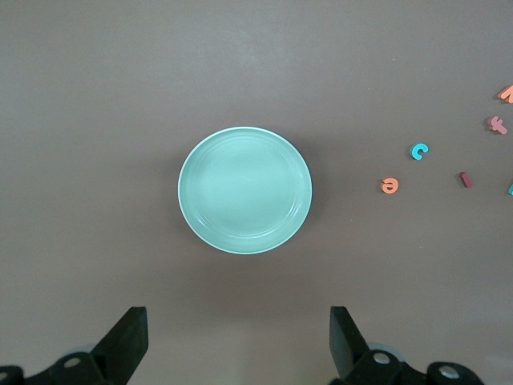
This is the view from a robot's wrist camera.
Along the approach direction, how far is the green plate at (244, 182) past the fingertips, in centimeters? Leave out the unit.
31.9
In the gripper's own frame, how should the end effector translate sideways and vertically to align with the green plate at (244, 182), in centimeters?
left by 1.2, then up by 5.5
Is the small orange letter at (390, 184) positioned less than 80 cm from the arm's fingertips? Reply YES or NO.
YES.
